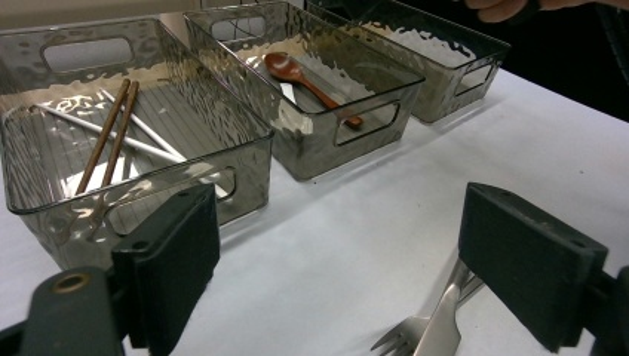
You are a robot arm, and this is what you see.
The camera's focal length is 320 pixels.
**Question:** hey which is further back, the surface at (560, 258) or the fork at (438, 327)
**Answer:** The fork at (438, 327).

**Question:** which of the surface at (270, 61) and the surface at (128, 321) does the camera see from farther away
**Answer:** The surface at (270, 61).

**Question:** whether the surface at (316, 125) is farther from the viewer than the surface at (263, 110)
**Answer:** No.

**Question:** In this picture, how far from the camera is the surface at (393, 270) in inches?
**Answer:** 9.8 inches.

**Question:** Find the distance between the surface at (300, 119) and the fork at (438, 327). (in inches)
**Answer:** 7.2 inches.

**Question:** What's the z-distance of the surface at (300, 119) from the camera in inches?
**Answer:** 10.2 inches.

